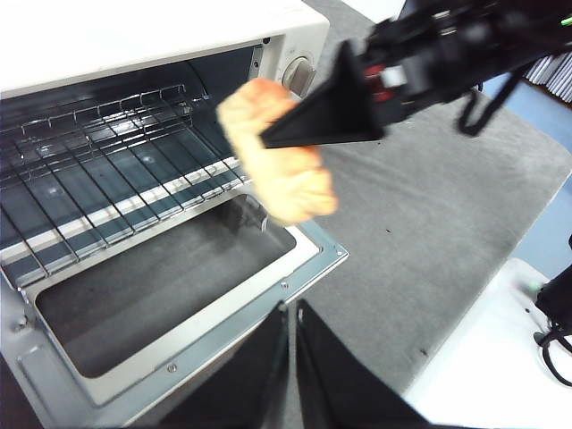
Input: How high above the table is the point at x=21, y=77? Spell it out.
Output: Twenty-one centimetres.
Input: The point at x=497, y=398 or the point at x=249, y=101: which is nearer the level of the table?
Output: The point at x=497, y=398.
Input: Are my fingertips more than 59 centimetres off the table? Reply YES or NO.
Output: NO.
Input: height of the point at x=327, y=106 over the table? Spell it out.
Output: Twenty-four centimetres.
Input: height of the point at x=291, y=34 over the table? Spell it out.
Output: Twenty centimetres.
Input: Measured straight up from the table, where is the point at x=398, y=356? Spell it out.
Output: Zero centimetres.
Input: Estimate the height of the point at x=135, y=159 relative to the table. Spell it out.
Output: Three centimetres.
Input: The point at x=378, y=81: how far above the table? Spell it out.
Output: Twenty-six centimetres.
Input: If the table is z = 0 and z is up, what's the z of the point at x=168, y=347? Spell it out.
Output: Four centimetres.
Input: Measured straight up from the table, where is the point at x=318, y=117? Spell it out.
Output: Twenty-three centimetres.
